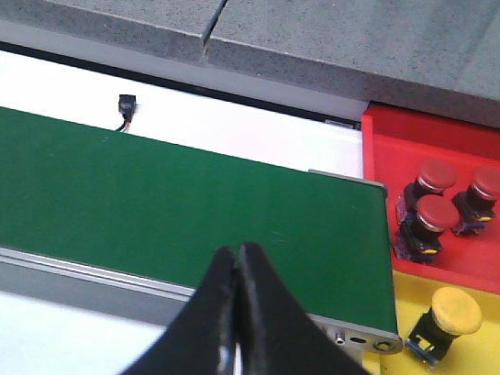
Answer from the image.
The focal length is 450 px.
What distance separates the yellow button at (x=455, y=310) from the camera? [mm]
345 mm from the camera.
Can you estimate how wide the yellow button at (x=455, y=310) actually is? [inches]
Probably around 1.4 in.
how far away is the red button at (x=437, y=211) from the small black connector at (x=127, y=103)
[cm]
About 37.4 cm.
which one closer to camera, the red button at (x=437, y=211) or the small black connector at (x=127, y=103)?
The closer one is the red button.
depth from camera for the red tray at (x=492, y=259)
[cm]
It's 47.9 cm away.
